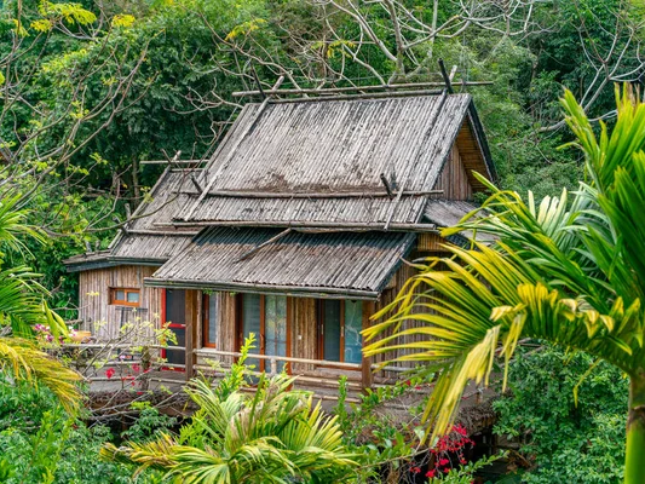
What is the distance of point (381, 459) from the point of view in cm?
672

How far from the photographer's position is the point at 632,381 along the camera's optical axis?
3563mm

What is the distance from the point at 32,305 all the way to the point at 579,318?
14.9 ft

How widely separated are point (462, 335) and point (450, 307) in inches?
5.0

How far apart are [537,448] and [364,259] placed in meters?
3.82

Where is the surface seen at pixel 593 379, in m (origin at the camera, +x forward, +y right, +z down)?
(10.51, 3.47, 1.76)

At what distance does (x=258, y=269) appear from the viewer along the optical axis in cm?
1332

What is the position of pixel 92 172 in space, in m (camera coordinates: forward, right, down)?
(24.02, -6.73, -2.04)

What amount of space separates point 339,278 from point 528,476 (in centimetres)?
388

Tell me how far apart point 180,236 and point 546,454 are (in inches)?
347

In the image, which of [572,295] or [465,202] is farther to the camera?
[465,202]

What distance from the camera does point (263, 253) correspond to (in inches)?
545

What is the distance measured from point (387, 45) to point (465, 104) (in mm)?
11831

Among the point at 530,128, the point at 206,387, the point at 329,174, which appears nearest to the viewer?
the point at 206,387

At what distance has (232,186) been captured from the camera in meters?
15.1

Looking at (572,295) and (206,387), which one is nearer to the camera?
(572,295)

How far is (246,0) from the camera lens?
24.6 metres

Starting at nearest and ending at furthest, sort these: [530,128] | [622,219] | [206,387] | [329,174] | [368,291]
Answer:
[622,219] < [206,387] < [368,291] < [329,174] < [530,128]

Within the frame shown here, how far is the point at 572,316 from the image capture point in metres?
3.28

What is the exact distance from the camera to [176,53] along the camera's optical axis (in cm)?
2288

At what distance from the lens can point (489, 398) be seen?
43.2 ft

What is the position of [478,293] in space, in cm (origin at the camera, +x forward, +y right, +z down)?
(345, 66, 22)

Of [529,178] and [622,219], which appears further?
[529,178]
